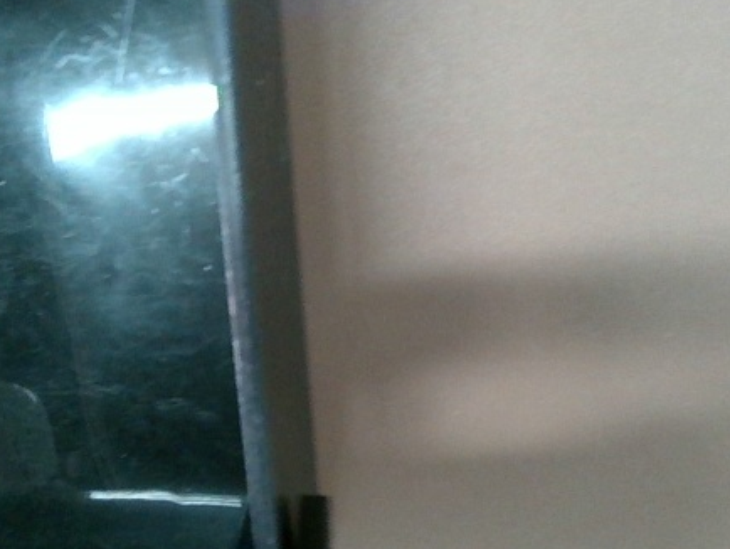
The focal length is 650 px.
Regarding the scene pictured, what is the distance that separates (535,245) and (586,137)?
35mm

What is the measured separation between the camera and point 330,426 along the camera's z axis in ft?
0.696

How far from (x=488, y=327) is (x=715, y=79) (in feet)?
0.322

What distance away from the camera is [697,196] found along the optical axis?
20.0 centimetres

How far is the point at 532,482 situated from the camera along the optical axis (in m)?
0.211

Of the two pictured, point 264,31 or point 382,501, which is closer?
point 264,31

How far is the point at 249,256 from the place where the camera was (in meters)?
0.112

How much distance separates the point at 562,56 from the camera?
19.9 cm

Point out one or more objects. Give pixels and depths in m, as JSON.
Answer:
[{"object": "thin wall", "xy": [254, 229], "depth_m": 0.118}]

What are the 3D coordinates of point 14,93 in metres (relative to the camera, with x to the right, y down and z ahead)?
(-0.111, -0.057, 0.202)

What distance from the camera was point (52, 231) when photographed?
207mm

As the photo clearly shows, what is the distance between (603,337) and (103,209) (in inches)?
6.42

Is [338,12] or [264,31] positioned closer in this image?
[264,31]

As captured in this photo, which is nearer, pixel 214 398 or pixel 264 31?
pixel 264 31

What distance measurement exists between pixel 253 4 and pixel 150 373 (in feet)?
0.410

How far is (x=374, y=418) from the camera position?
0.211 meters

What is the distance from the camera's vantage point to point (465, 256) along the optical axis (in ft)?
0.674

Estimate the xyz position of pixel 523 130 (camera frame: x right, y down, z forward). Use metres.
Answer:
(0.048, -0.043, 0.201)
